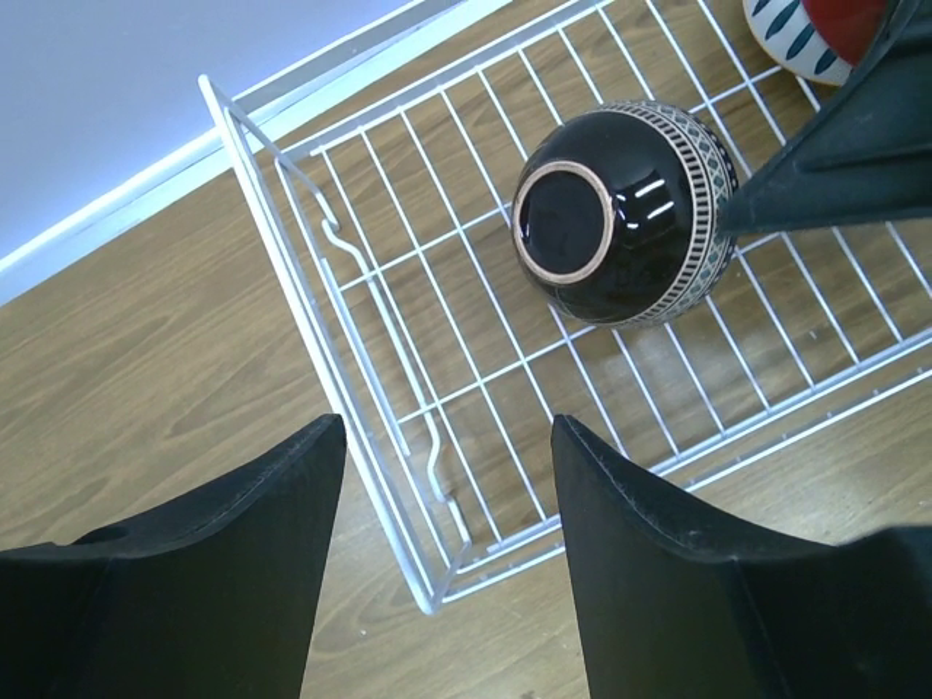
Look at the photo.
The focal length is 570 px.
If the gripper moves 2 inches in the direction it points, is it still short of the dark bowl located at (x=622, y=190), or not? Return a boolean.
True
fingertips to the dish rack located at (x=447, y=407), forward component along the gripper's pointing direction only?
The fingertips would come level with the dish rack after a forward move of 5.0 inches.
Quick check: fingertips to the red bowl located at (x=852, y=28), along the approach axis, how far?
Only counting the approach direction, the red bowl located at (x=852, y=28) is forward of the fingertip plane by 8.8 inches.
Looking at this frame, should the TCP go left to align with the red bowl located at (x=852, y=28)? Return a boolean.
False
